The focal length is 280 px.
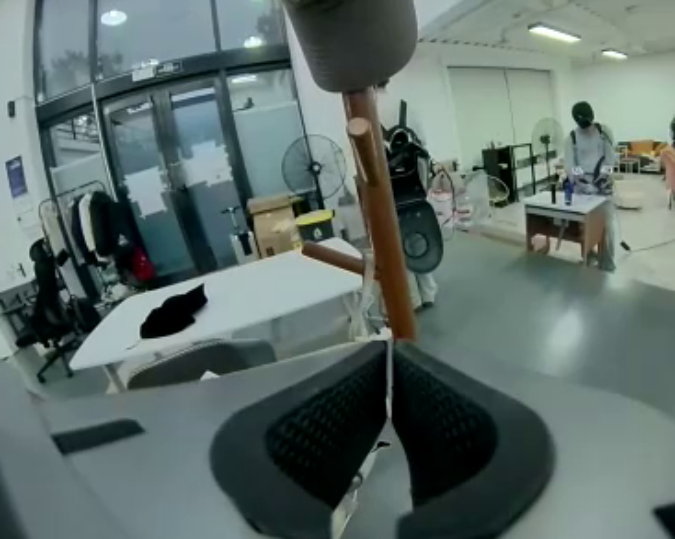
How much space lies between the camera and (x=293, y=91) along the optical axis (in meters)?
3.136

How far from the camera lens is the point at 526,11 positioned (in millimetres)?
1824

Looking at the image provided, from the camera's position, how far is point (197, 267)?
3.573m

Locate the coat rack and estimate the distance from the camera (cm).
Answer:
(376, 241), 27.3 cm

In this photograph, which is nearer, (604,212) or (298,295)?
(298,295)

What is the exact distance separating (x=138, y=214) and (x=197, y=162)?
0.980 meters

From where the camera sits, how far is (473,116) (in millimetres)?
3615

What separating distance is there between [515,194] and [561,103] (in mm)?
2511

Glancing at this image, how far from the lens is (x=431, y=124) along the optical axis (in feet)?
11.152

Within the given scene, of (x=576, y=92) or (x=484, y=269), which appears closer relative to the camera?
(x=484, y=269)

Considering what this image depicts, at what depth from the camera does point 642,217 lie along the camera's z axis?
2.211 metres

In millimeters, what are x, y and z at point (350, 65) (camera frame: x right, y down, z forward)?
(4, -164, 188)

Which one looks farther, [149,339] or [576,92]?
[576,92]

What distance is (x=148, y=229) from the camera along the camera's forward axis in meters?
3.251

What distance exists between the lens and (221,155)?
10.509 feet

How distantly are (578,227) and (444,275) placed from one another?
1174mm

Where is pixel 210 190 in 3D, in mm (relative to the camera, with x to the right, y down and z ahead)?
(-1603, -919, 3310)

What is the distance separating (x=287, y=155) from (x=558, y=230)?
10.147 ft
